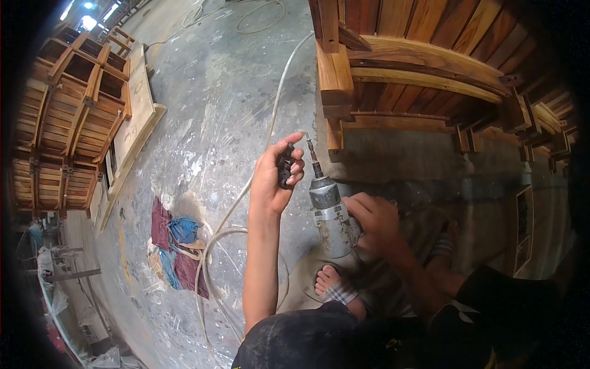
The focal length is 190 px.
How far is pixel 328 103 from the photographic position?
0.832 feet

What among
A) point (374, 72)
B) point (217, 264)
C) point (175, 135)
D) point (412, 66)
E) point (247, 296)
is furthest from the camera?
point (175, 135)

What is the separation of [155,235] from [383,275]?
0.949m

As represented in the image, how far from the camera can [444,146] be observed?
1.551 feet

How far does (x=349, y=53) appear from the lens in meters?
0.228

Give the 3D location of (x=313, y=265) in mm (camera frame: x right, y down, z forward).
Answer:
(52, 243, 544)

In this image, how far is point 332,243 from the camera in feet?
0.889

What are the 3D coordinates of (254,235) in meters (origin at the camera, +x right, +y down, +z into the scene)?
(-0.069, 0.080, 0.292)

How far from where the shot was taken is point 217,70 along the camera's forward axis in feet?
2.240

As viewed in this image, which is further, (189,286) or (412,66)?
(189,286)

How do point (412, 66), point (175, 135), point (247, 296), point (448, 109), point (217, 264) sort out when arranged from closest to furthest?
point (412, 66)
point (247, 296)
point (448, 109)
point (217, 264)
point (175, 135)

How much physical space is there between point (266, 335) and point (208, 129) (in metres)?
0.707

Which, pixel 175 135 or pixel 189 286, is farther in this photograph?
pixel 175 135

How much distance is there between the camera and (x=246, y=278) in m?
0.303

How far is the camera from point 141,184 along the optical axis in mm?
733

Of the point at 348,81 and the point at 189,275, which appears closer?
the point at 348,81

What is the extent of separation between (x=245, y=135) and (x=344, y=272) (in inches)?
21.54

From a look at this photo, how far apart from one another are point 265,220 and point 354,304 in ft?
1.222

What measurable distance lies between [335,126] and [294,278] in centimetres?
48.5

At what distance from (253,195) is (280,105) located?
434 mm

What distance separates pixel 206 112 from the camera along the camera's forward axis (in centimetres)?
66.6

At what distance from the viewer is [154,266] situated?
0.674 meters

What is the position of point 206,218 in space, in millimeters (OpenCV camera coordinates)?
(-331, 118, 628)
